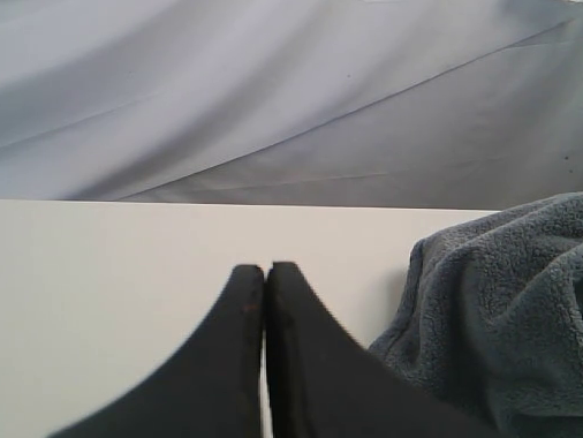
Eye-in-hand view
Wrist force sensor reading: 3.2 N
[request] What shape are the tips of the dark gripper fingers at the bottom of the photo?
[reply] They narrow to small, rounded tips.
[request] How far is the towel at <523, 317> from where the picture was taken, in inches? Format: JSON
[reply] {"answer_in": 8.9}
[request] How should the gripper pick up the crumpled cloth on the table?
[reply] Pinch a raised fold and lift slowly.
[request] Please tell me the depth of the point at <437, 107> as seen from the camera. Give it in inches. Format: JSON
[reply] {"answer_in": 29.8}
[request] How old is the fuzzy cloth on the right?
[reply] I can't tell its age from the photo.
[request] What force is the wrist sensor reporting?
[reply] 3.2 N
